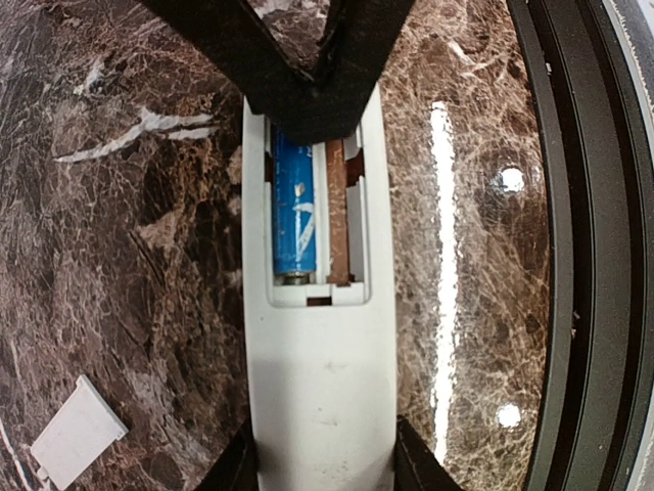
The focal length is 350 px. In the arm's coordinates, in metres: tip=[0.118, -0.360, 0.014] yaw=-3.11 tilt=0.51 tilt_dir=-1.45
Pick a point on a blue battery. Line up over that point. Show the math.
Blue battery: at (293, 222)
Spot straight below the gripper: (327, 433)
Offset right in the picture ≈ -0.006 m
Offset up in the picture ≈ 0.058 m
Picture right, in the arm's axes = (cos(yaw), sin(yaw)) = (cos(-3.11), sin(-3.11)) = (-1.000, -0.032)
Picture up, in the arm's axes = (-sin(yaw), cos(yaw)) = (0.032, -1.000)
Move = offset right * picture right + offset up * picture up = -0.006 * (-1.000, -0.032) + 0.058 * (0.032, -1.000) = (0.008, -0.058) m
New position = tip + move = (0.118, -0.360) + (0.008, -0.058) = (0.126, -0.418) m
Distance to move = sqrt(0.008^2 + (-0.058)^2) = 0.059 m
Lined up to begin with (within 0.02 m)? 0.059 >= 0.02, so no
